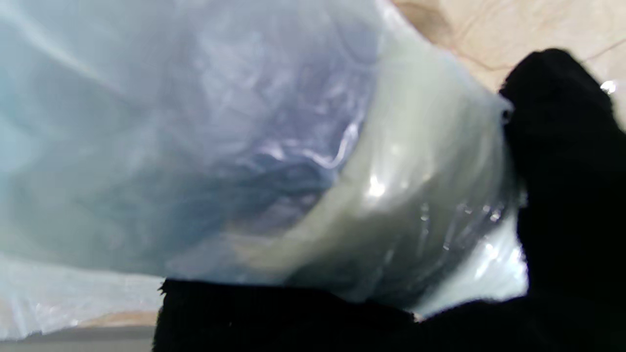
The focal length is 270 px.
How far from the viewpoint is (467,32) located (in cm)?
9.8

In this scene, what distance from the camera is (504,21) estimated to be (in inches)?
3.88

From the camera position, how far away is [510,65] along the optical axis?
11.5 centimetres

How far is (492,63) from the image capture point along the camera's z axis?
0.113 meters

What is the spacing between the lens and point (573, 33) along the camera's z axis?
107 millimetres

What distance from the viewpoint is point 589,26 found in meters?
0.106
